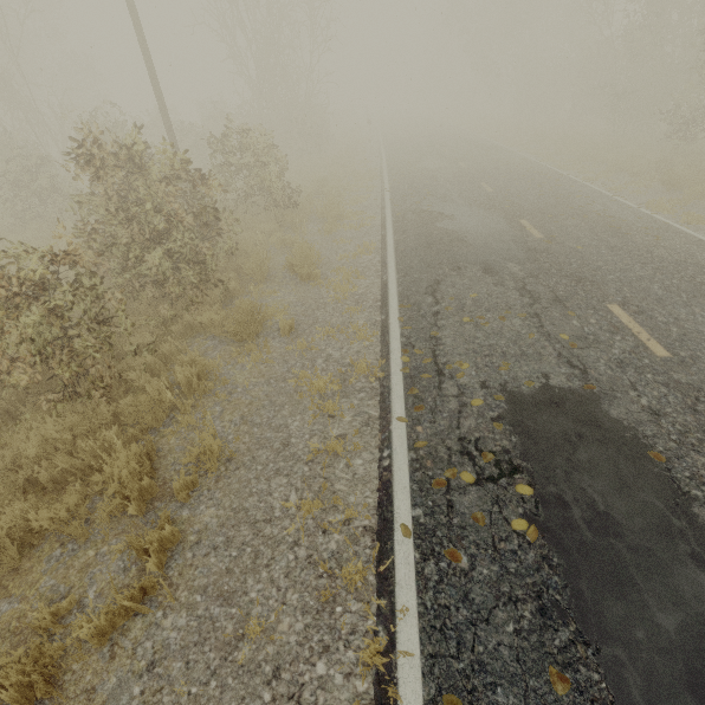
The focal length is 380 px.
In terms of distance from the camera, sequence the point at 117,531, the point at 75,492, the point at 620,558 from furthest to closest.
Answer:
the point at 75,492, the point at 117,531, the point at 620,558

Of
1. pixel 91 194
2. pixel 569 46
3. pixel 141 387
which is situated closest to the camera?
pixel 141 387

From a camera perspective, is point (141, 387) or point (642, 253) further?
point (642, 253)

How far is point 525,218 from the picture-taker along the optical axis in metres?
10.6

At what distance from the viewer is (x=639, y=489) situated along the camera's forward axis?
3651 mm

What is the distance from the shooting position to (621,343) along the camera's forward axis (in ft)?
18.2

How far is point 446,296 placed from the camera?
7229 millimetres

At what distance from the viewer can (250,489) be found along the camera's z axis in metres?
4.22

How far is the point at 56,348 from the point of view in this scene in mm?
4988

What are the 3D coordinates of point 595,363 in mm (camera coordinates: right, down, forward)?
(3312, 146, 5215)

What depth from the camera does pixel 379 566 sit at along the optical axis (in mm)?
3406

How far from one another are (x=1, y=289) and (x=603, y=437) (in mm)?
7380

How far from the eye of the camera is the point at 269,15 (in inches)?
839

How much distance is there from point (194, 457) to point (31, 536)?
70.2 inches

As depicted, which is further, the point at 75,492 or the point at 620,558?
the point at 75,492

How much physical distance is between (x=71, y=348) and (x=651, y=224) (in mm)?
12896

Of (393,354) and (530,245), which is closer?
(393,354)

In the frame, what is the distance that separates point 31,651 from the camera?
283cm

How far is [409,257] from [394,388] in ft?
15.7

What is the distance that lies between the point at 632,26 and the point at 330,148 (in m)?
17.0

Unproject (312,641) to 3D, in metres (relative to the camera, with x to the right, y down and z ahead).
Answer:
(-0.32, 2.29, 3.02)

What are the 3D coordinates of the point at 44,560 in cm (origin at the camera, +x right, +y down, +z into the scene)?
(-307, 207, 375)

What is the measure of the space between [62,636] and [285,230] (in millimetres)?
11140
